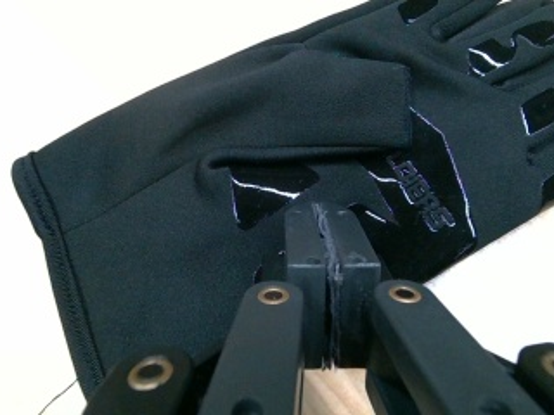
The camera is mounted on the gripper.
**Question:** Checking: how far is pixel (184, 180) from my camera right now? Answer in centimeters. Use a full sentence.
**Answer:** Seen from the camera, pixel (184, 180) lies at a depth of 12.3 cm.

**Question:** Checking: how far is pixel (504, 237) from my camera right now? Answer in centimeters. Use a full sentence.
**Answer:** Seen from the camera, pixel (504, 237) lies at a depth of 10.4 cm.

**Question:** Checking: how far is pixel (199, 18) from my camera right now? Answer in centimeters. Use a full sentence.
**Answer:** Seen from the camera, pixel (199, 18) lies at a depth of 16.9 cm.

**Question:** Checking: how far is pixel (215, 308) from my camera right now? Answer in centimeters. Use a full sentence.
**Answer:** Seen from the camera, pixel (215, 308) lies at a depth of 10.1 cm.

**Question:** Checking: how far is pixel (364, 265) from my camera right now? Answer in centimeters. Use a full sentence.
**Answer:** Seen from the camera, pixel (364, 265) lies at a depth of 7.4 cm.

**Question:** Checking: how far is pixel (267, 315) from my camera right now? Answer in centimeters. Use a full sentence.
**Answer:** Seen from the camera, pixel (267, 315) lies at a depth of 6.4 cm.

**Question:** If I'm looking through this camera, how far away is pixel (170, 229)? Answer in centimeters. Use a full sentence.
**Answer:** The camera depth at pixel (170, 229) is 11.3 cm.

